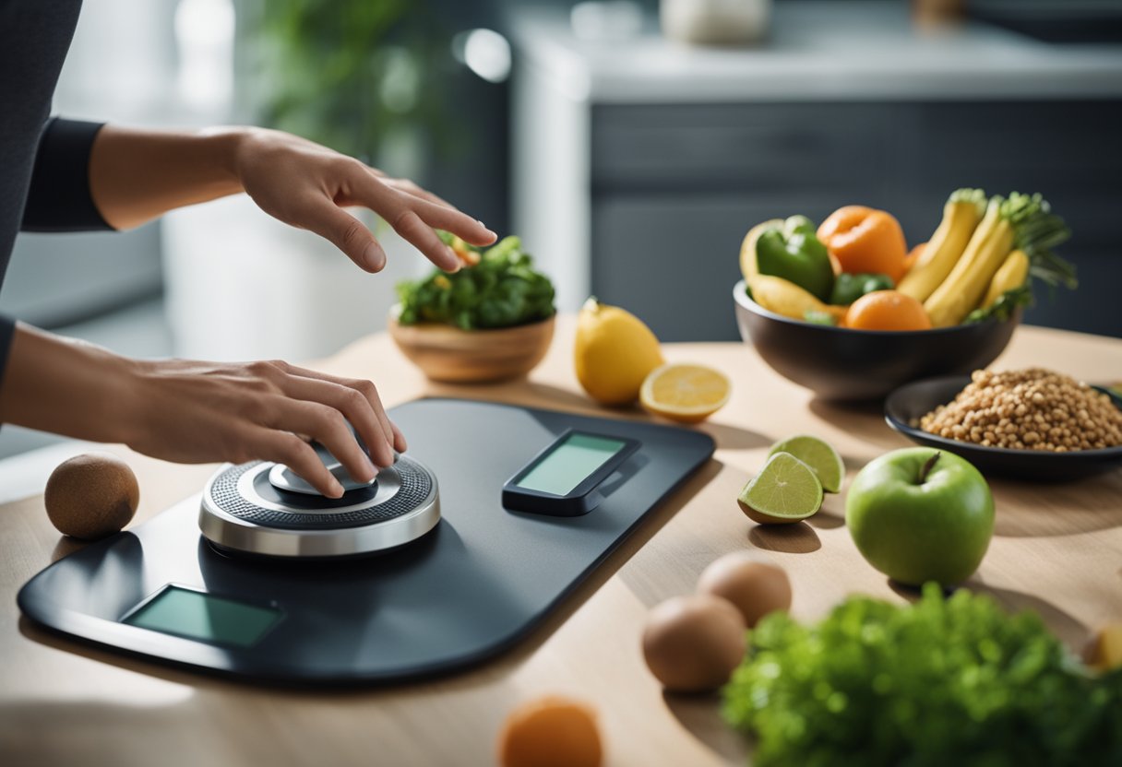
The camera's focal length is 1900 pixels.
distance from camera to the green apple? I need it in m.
about 1.14 m

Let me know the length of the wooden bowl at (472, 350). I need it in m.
about 0.12 m

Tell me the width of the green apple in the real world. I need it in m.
about 0.08 m

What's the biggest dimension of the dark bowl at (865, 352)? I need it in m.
about 0.19 m

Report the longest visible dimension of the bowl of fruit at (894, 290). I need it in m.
about 0.26 m

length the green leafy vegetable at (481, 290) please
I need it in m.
about 0.12 m

